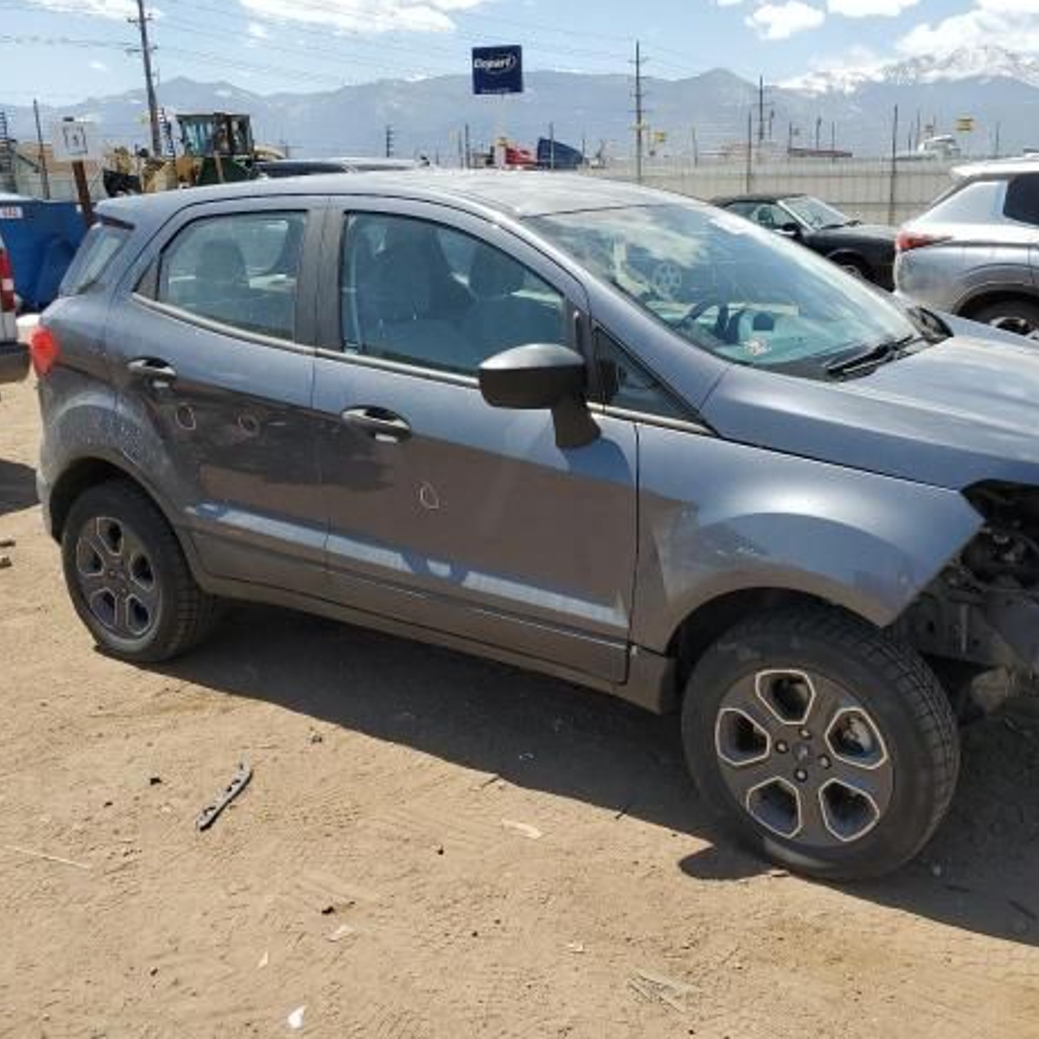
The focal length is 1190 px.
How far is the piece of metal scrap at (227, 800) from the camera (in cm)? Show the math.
Opposite edges: (250, 766), (198, 831)
Physical size ≈ 25.1 cm
Size in pixels = √((250 − 198)² + (831 − 766)²) = 83 px
Depth = focal length × physical size ÷ size in pixels = 1190 × 25.1 ÷ 83 = 359.9 cm
